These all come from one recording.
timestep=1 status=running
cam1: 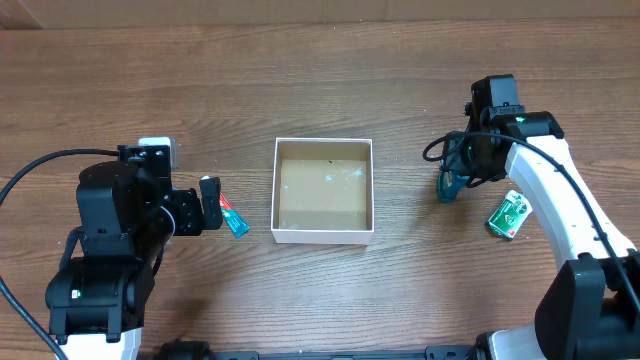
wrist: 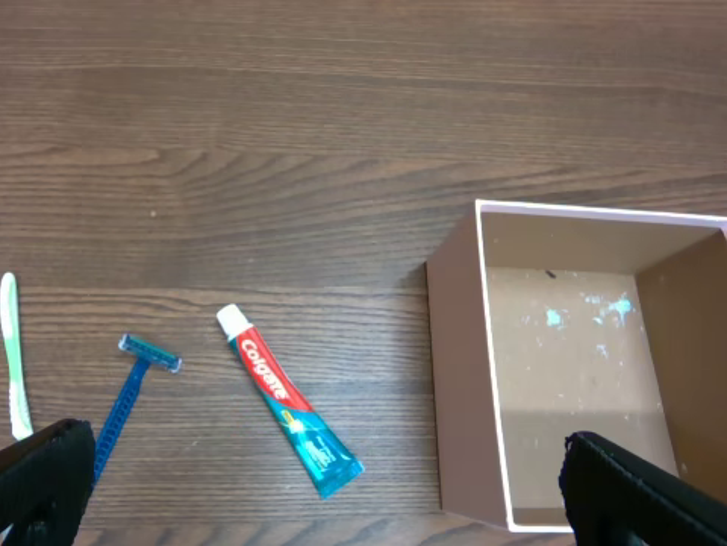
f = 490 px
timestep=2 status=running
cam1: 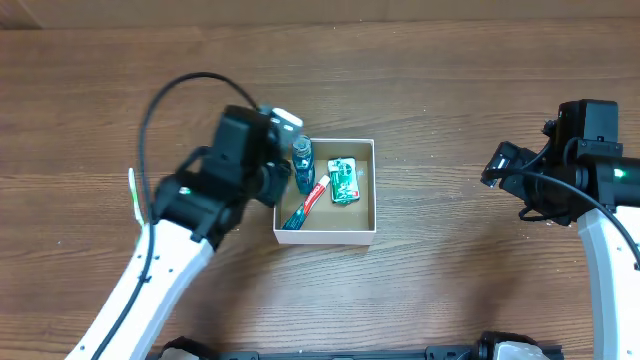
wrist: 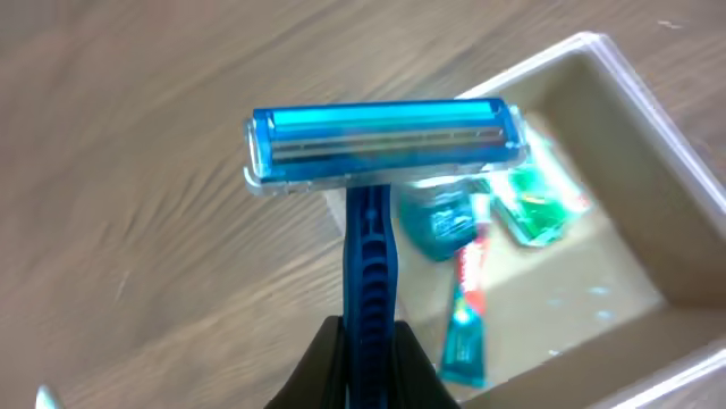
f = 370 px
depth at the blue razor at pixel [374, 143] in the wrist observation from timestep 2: 6.0 cm.
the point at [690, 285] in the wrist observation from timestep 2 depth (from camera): 24.3 cm.
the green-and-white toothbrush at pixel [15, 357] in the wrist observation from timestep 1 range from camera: 31.5 cm.
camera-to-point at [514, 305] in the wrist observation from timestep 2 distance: 28.9 cm.
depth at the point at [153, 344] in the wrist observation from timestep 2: 32.0 cm.
